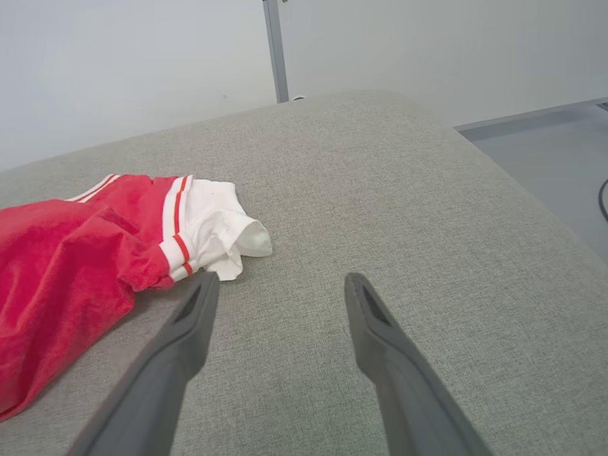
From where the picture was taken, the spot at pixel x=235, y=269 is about twenty-two centimetres away.
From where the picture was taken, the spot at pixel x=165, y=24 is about fifty centimetres away.
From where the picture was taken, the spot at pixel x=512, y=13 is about seventy-six centimetres away.
